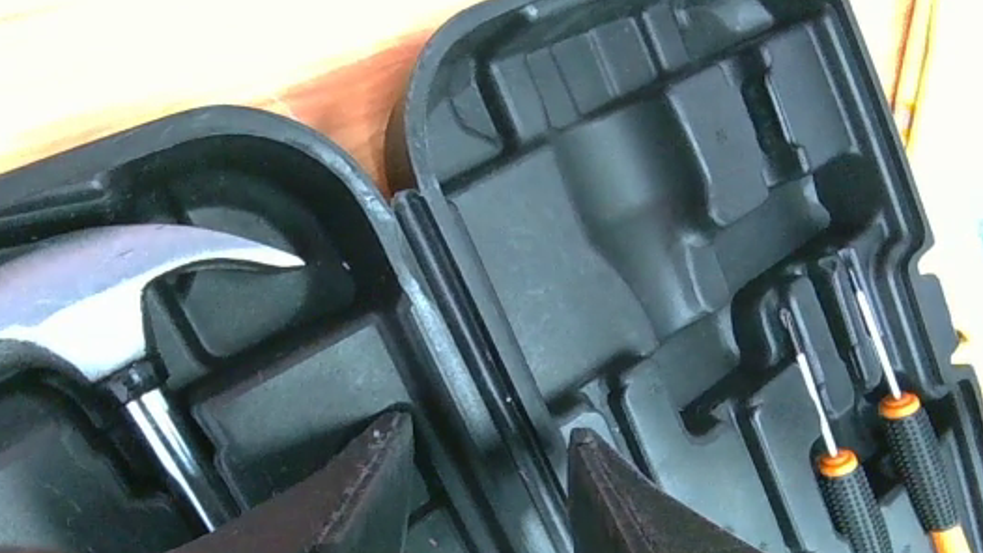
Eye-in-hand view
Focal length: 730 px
Operator: If the camera fired its flash, would the screwdriver near (847,496) catch less of that light than the hammer near (58,309)?
Robot: Yes
Operator: Sweeping the hammer near (58,309) closer to the screwdriver near (847,496): fingers go on which side of the hammer near (58,309), right or left, in the camera view?
Robot: Left
Operator: Looking from the camera, where would a wedge on the screwdriver near (847,496) stop it from drifting sideways into the hammer near (58,309), right or left?
Robot: Left
